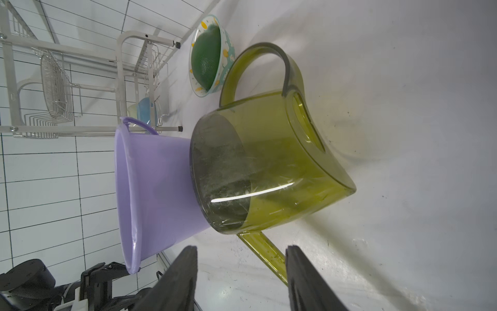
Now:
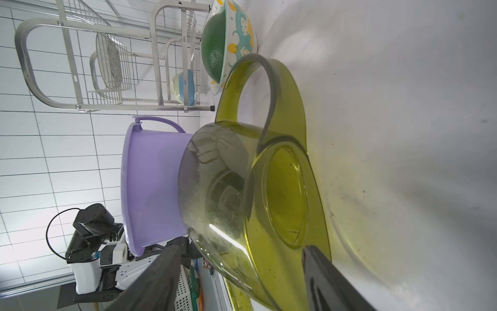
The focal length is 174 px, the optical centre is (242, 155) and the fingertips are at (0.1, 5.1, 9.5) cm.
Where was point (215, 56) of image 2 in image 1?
[205, 64]
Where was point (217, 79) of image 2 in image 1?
[209, 81]
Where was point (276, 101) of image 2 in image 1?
[289, 69]
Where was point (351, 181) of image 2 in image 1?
[338, 111]
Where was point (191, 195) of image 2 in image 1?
[220, 154]
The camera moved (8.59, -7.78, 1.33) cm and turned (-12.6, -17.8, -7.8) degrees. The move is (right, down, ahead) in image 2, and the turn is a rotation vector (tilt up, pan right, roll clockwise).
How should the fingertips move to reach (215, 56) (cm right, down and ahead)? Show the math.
Same point in image 1: (205, 64)
Lens distortion: small
Without the rotation = (205, 64) rotated by (12.6, 17.8, 7.8) degrees = (276, 8)
Shift in x = 276 − 215 = 61 px
Pixels from centre = 276 − 242 = 34 px
Depth = (focal length × move right − pixels from centre × move ahead) ÷ shift = (174 × 8.59 − 34 × 1.33) ÷ 61 = (1494.66 − 45.22) ÷ 61 = 1449.44 ÷ 61 = 23.8 cm
Right of the camera ≈ -3.6 cm
Down from the camera ≈ -12.7 cm
From the fingertips = (right, down, depth) − fingertips = (-3.6, -12.7, 23.8) − (0.1, 5.1, 9.5) = (-3.7, -17.8, 14.3) cm
Would the fingertips close on that exact spot? no
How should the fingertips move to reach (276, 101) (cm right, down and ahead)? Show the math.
Same point in image 1: (289, 69)
Lens distortion: small
Without the rotation = (289, 69) rotated by (12.6, 17.8, 7.8) degrees = (389, 7)
Shift in x = 389 − 276 = 113 px
Pixels from centre = 389 − 242 = 147 px
Depth = (focal length × move right − pixels from centre × move ahead) ÷ shift = (174 × 8.59 − 147 × 1.33) ÷ 113 = (1494.66 − 195.51) ÷ 113 = 1299.15 ÷ 113 = 11.5 cm
Right of the camera ≈ 2.2 cm
Down from the camera ≈ -3.3 cm
From the fingertips = (right, down, depth) − fingertips = (2.2, -3.3, 11.5) − (0.1, 5.1, 9.5) = (2.1, -8.4, 2.0) cm
Would the fingertips close on that exact spot? no
